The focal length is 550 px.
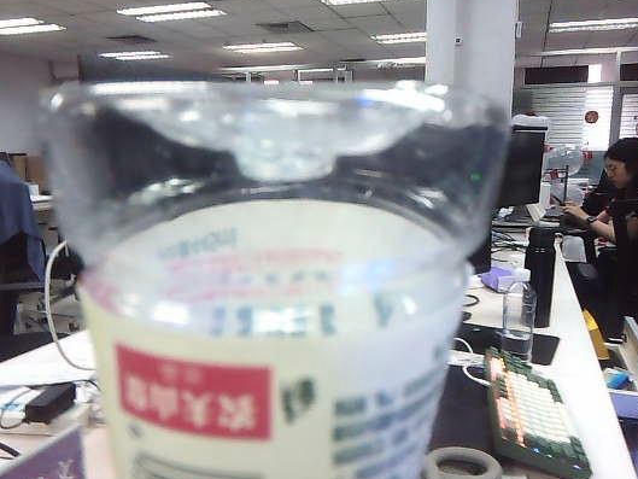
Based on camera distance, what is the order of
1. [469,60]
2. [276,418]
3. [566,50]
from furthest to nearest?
[566,50] > [469,60] > [276,418]

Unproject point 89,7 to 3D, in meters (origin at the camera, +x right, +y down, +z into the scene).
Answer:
(-2.180, -2.206, 5.398)

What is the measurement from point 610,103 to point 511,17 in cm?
312.4

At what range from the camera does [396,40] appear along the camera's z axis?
6172mm

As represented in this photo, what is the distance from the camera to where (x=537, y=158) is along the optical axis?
2580 mm

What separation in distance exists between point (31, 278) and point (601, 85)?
5759mm

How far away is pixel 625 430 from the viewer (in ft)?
4.006

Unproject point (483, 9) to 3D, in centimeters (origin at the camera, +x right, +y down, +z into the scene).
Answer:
(104.3, -146.3, 350.6)

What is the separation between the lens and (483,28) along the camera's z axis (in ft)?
11.558

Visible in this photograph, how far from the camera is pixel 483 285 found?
1759 millimetres

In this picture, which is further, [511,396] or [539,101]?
[539,101]

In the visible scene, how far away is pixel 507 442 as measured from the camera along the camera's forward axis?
2.411 ft

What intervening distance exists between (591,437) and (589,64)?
6.231 m

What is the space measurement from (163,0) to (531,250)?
488.4cm

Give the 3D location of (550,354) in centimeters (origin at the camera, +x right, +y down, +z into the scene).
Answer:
(50.6, 25.0, 117.5)

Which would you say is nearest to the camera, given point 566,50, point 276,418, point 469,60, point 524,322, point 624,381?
point 276,418

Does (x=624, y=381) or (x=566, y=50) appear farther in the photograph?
(x=566, y=50)

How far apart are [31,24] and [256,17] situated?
232.0cm

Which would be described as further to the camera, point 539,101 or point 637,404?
point 539,101

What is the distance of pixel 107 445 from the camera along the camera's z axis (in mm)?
845

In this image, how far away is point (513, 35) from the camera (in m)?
3.504

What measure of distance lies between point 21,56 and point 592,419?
7.096 meters

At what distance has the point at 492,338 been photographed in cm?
118.8
